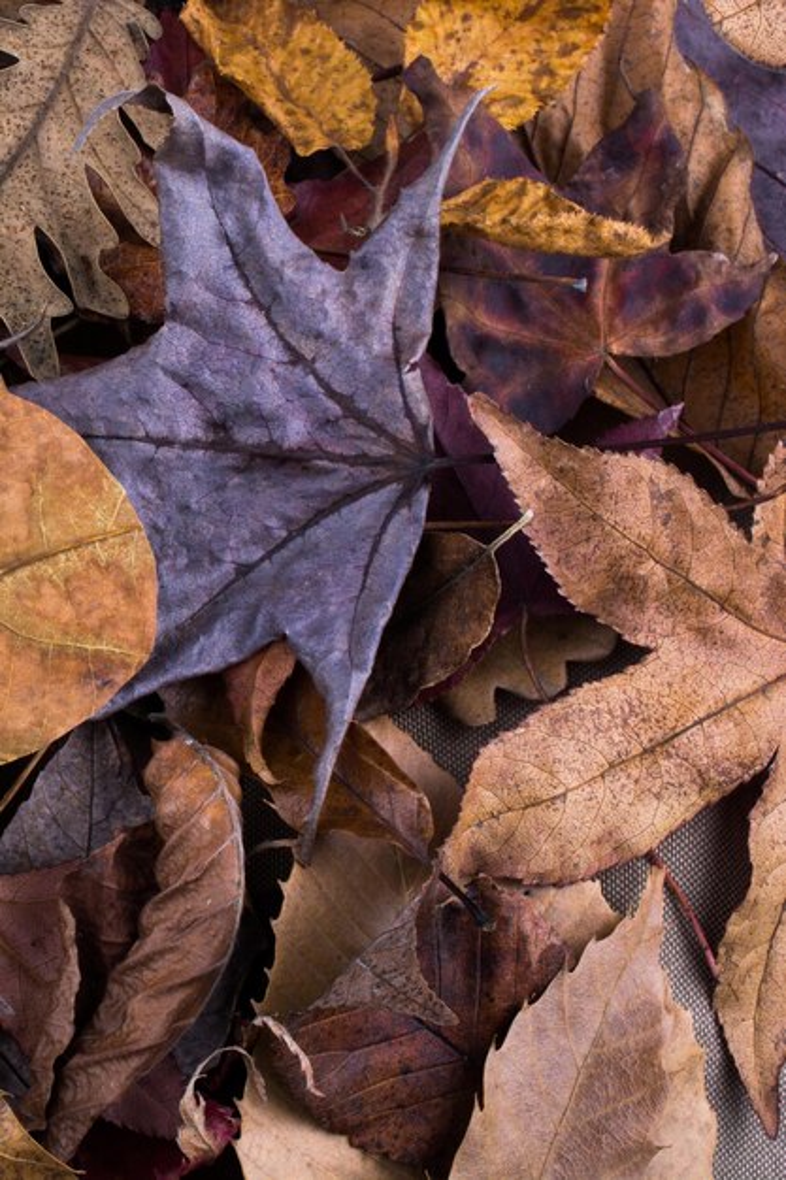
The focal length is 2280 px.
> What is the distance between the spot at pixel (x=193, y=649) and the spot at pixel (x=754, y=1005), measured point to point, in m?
~0.129 m
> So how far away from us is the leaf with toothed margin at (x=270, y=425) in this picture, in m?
It's 0.419 m away.
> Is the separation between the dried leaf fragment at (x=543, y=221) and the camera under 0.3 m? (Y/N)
N.
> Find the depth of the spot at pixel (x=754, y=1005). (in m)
It's 0.441 m away.
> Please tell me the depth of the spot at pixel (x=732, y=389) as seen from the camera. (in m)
The depth is 0.465 m.
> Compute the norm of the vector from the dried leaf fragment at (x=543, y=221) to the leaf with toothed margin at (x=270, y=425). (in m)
It comes to 0.062 m.
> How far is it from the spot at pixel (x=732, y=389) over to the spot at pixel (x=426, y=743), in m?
0.095 m
